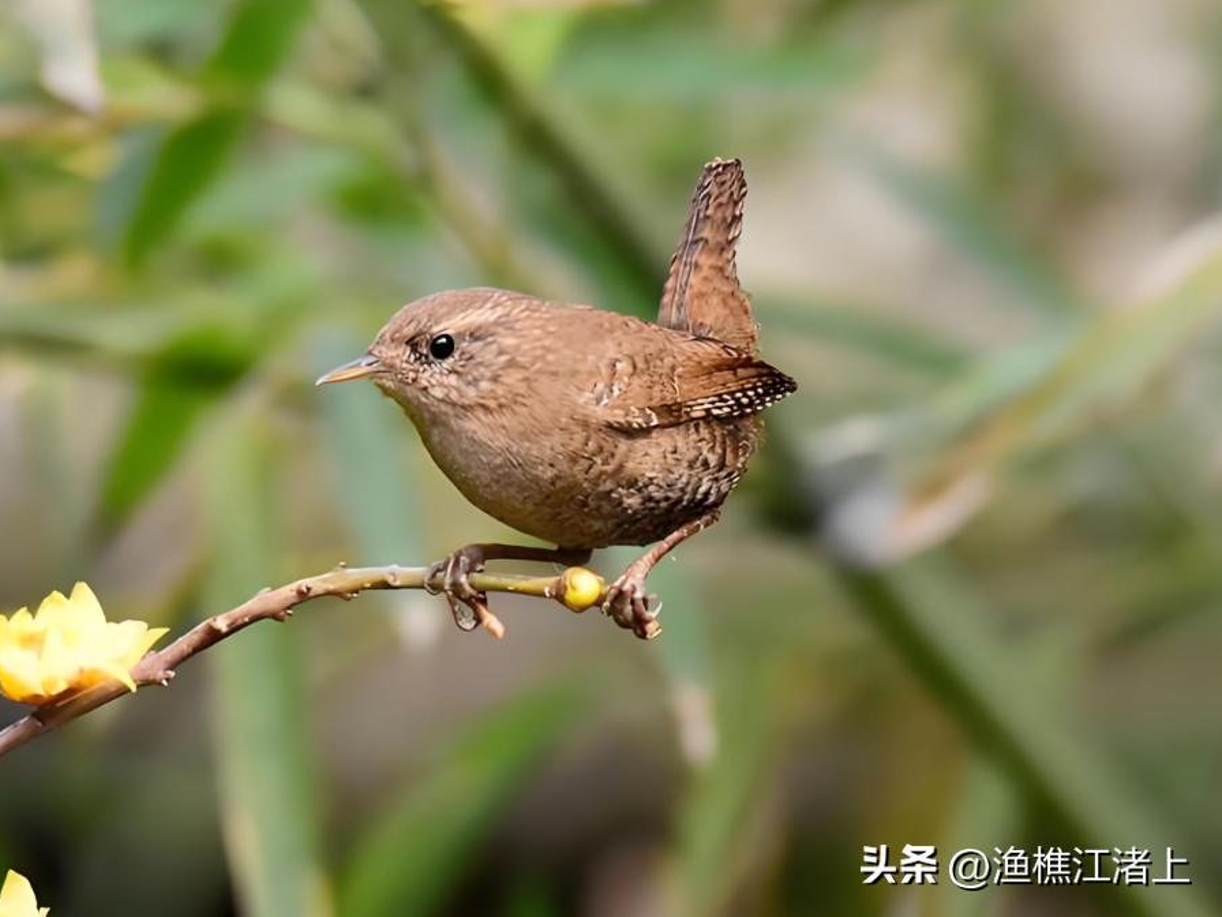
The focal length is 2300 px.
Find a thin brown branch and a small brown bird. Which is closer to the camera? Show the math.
Thin brown branch: at (108, 692), depth ≈ 30.3 cm
Small brown bird: at (587, 407), depth ≈ 34.3 cm
Compare the depths: 30.3 < 34.3
Closer: thin brown branch
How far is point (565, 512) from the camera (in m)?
0.331
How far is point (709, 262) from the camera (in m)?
0.359
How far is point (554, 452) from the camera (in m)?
0.337
